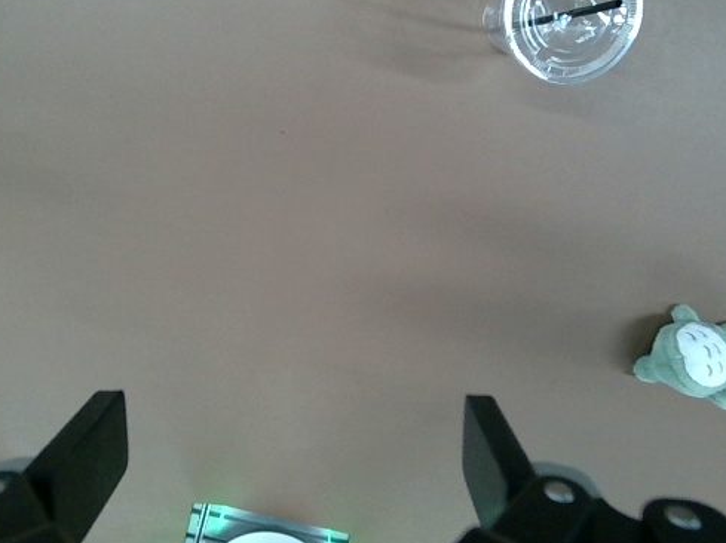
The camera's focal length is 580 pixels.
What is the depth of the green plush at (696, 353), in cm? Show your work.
Physical size ~ 7.6 cm
Endpoints: (683, 393), (708, 323)
Size in pixels = sqrt((708 - 683)**2 + (393 - 323)**2) = 74 px
Distance = focal length * physical size / size in pixels = 580 * 7.6 / 74 = 59.6 cm
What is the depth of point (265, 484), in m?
0.69
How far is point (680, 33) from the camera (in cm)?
54.2
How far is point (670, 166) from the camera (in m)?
0.58
